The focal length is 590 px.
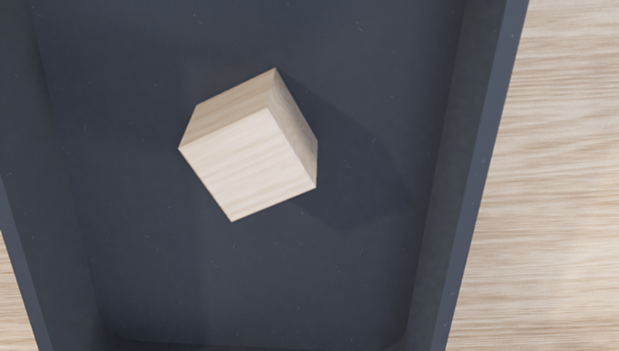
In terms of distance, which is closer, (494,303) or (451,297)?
(451,297)

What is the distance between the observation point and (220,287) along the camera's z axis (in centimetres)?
25.6

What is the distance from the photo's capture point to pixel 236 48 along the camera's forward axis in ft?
0.644

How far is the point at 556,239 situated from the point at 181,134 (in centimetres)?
15.5

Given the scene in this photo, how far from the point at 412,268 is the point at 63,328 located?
5.57 inches

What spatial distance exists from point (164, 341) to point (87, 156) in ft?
0.335

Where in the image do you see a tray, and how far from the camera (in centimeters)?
(286,265), 24.8 centimeters

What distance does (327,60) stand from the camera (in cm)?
19.8

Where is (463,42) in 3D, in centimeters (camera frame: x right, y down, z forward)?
(4.9, -4.2, 18.7)

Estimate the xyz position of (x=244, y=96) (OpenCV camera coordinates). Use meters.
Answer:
(-0.021, -0.025, 0.190)

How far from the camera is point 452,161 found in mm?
193

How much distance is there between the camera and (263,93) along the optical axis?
0.604ft

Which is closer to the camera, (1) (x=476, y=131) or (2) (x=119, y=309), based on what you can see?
(1) (x=476, y=131)

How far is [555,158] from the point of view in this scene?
21.9cm

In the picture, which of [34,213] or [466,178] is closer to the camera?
[466,178]

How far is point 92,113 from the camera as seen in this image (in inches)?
8.32

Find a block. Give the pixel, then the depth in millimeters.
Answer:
(252, 146), 180 millimeters

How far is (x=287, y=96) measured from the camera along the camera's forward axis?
0.198m

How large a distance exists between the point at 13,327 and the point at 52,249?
0.293 feet
